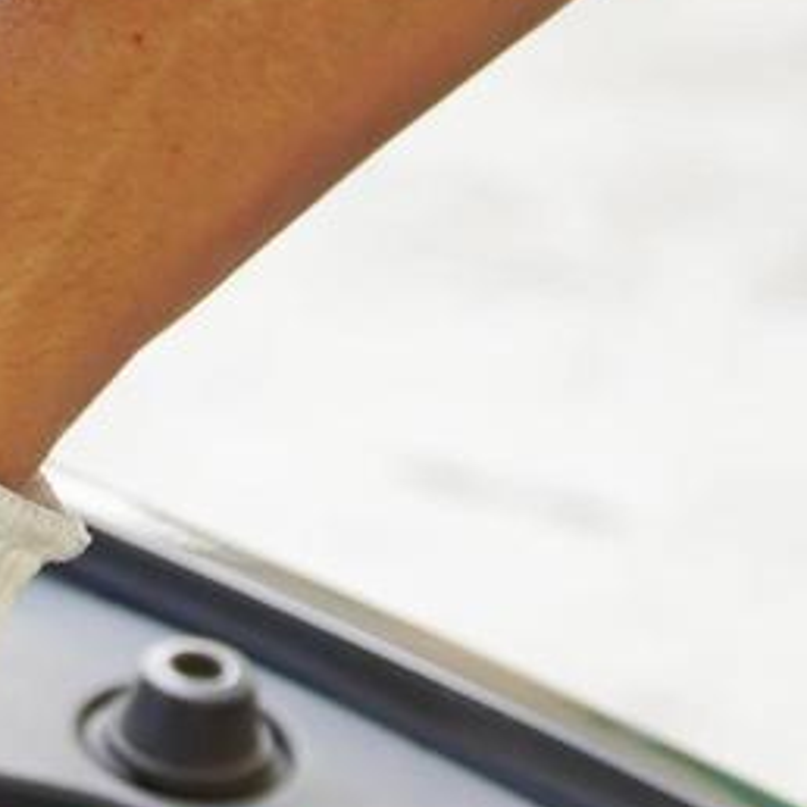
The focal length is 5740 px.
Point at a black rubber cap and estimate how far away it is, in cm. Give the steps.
Pixel: (192, 724)
Endpoints: (117, 699), (279, 755)
Span in pixels = √((279 − 117)² + (755 − 699)²) = 171 px
Physical span ≈ 3.4 cm
Depth = focal length × physical span / span in pixels = 5740 × 3.4 / 171 = 114.1 cm
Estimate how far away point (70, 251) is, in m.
0.883
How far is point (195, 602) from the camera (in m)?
1.201
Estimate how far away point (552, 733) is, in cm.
116.1
